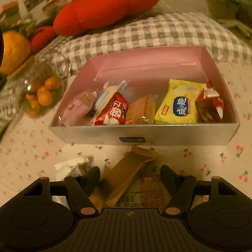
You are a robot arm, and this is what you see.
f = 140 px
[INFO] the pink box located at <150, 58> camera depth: 283 millimeters.
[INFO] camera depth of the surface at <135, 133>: 167 millimeters.
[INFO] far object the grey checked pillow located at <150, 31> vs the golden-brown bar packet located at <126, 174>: The grey checked pillow.
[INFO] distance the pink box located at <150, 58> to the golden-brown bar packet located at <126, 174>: 243 millimeters.
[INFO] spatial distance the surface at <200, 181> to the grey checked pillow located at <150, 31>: 332 millimeters.
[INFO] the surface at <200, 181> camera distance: 79 millimeters.
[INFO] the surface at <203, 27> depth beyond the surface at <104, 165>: 64 millimeters.
